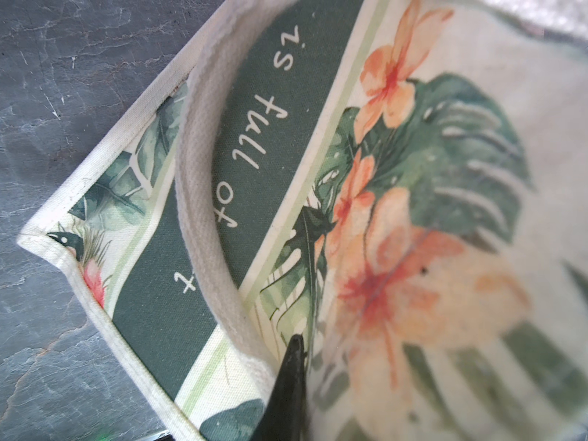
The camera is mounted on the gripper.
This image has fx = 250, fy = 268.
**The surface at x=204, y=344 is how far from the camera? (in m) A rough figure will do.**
0.20

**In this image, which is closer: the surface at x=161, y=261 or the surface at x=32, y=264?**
surface at x=161, y=261

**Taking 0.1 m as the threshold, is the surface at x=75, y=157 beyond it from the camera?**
yes

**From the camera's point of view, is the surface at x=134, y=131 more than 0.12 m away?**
yes

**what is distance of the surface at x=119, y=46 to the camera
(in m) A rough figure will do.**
0.23

